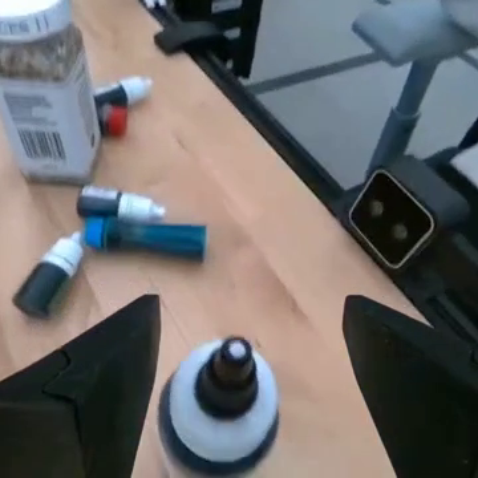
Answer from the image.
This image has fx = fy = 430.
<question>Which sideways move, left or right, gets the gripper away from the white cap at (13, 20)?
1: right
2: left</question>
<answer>1</answer>
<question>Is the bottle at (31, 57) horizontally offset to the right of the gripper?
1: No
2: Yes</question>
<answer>1</answer>
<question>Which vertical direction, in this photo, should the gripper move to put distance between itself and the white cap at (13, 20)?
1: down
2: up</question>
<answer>1</answer>
